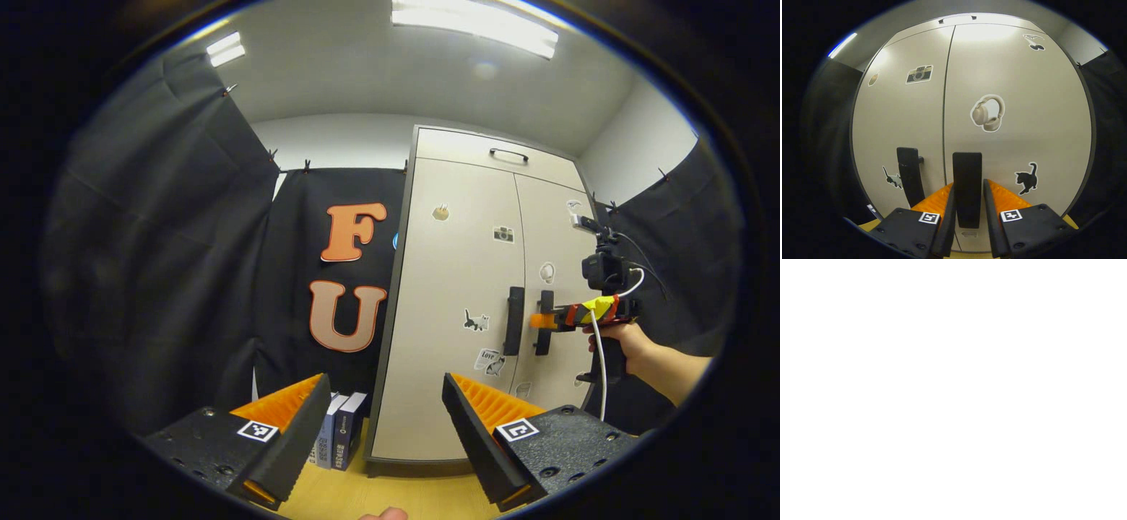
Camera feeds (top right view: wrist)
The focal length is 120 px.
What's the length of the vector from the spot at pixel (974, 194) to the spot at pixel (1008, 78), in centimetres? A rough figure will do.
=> 19 centimetres.
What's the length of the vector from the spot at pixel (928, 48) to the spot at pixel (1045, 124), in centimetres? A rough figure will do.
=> 27 centimetres.
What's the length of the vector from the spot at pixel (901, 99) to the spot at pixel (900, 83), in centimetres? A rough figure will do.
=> 4 centimetres.
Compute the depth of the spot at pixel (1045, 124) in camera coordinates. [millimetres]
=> 128 millimetres.
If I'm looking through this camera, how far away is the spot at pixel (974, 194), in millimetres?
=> 115 millimetres.
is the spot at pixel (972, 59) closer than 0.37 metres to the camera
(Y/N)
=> Y.
